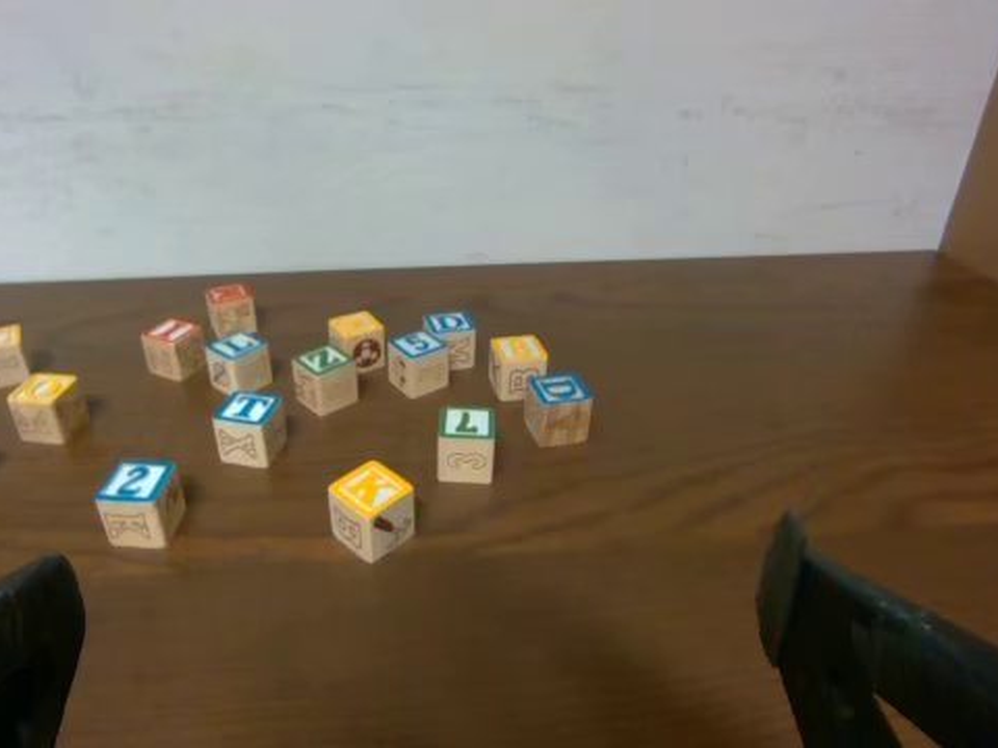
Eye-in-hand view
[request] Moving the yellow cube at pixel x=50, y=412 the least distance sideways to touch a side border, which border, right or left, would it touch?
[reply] left
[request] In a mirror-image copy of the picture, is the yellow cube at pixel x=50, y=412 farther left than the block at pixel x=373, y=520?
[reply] no
